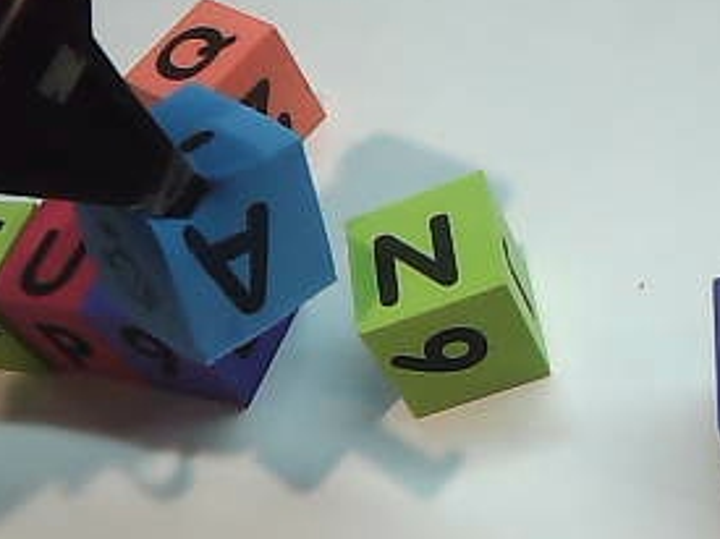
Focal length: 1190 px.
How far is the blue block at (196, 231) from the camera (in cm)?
35.3
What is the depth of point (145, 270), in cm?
32.6
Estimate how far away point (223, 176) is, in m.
0.313
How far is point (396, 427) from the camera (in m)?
0.411
